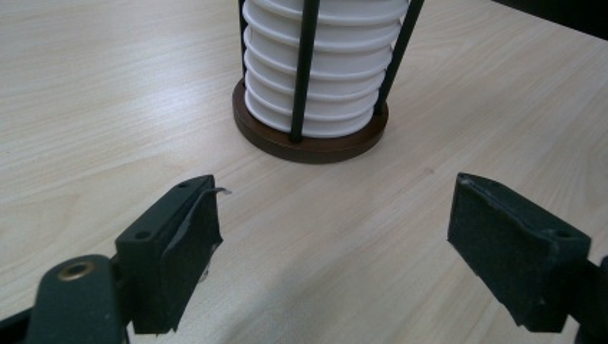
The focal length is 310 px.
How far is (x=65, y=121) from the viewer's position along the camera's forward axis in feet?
0.627

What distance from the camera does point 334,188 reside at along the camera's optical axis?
175 millimetres

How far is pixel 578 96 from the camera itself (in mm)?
278

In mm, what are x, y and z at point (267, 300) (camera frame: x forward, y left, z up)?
(129, 15, -54)

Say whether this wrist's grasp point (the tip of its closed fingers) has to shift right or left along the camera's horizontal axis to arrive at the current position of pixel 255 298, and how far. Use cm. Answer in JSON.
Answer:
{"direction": "left", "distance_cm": 3.0}

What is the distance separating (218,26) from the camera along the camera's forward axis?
12.09 inches

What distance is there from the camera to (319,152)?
0.587 ft

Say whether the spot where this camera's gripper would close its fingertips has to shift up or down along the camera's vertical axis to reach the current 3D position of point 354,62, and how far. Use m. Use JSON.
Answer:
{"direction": "up", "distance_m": 0.060}

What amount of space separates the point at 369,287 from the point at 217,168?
102 millimetres

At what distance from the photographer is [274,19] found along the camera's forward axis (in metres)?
0.142

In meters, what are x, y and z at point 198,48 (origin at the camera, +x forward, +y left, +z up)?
(0.272, 0.092, 0.109)

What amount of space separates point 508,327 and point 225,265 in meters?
0.124

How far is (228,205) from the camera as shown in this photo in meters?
0.160

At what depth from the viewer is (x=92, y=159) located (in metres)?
0.172

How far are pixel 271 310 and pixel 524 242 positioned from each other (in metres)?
0.095

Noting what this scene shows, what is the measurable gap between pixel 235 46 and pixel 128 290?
0.258 metres

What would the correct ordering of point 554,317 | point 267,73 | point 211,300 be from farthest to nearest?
point 267,73, point 211,300, point 554,317

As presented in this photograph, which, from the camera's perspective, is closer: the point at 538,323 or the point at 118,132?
the point at 538,323

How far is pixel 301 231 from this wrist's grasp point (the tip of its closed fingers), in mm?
49

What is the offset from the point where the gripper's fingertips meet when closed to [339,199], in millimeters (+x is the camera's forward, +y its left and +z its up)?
(57, -9, -9)

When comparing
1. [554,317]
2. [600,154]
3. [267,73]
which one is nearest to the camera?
[554,317]

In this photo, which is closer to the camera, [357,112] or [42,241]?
[42,241]

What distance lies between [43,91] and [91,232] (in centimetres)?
13.3

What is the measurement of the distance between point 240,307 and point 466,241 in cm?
9.0

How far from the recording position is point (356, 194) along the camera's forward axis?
0.174 m

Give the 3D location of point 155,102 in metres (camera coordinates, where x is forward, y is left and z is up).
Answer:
(0.213, 0.101, 0.048)

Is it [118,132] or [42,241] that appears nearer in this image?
[42,241]
